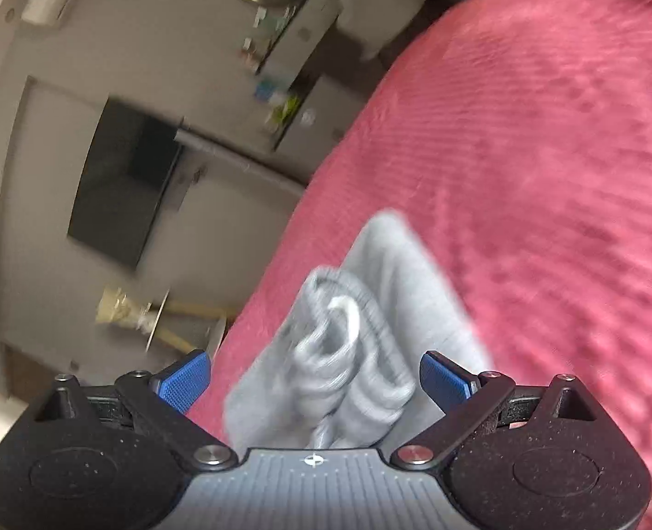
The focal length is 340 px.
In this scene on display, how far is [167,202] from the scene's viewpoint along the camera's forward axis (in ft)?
6.337

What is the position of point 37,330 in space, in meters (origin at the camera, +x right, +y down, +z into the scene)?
(-2.296, 0.510, 1.993)

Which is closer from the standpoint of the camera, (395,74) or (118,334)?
(395,74)

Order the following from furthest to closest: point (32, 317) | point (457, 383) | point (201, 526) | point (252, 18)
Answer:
point (32, 317)
point (252, 18)
point (457, 383)
point (201, 526)

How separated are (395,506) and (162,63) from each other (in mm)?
2050

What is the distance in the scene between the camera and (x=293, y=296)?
56.8cm

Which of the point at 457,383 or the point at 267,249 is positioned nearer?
the point at 457,383

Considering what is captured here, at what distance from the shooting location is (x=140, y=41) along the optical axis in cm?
140.4

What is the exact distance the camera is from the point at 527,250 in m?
0.212

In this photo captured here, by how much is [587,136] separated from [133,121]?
202.2 centimetres

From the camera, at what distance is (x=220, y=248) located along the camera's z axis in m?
2.118

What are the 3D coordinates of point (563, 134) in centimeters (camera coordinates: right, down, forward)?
(18.4, -10.1, 20.6)

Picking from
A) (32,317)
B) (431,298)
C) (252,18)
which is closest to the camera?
(431,298)

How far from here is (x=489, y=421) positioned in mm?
71

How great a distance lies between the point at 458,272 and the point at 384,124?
0.345 metres

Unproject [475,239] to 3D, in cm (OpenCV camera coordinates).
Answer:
(12.1, -2.1, 26.1)

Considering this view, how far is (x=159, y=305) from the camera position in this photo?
2.161m

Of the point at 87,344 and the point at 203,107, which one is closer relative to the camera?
the point at 203,107

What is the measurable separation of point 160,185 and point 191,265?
571mm

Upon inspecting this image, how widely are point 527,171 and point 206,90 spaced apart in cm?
181.7

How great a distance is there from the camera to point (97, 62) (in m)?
1.393

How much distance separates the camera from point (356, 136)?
60.9cm

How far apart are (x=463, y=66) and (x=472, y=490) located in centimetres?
46.3
